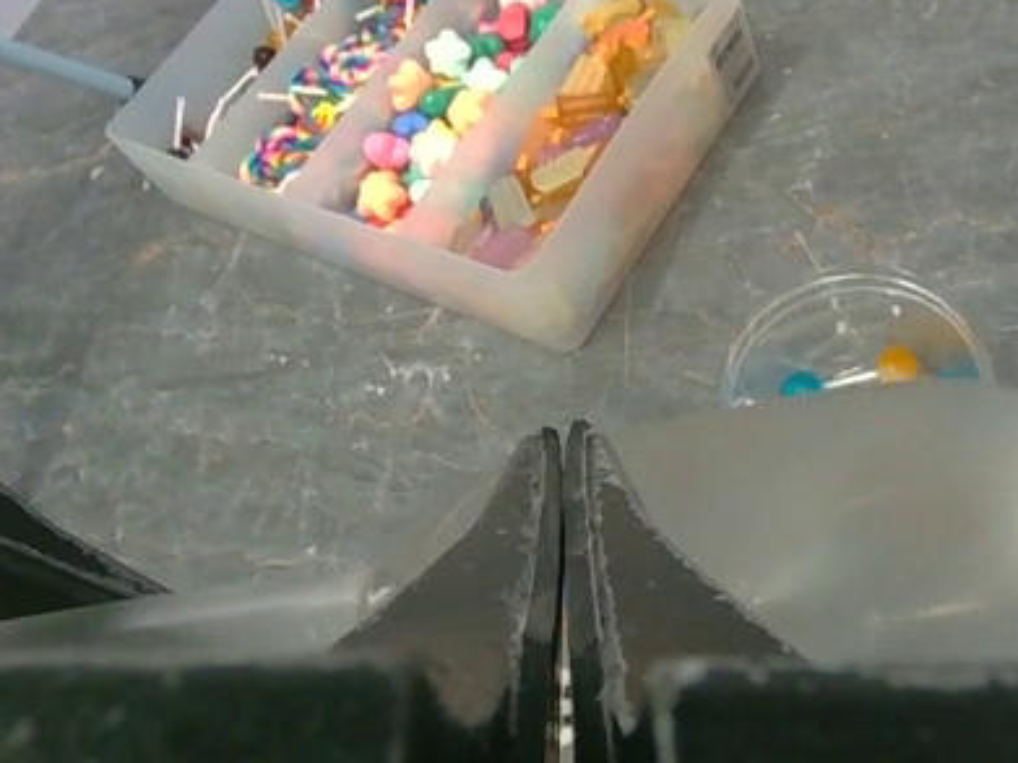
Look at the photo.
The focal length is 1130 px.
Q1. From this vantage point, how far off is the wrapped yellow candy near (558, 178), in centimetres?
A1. 47.8 cm

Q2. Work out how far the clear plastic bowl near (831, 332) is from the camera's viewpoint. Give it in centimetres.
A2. 42.4 cm

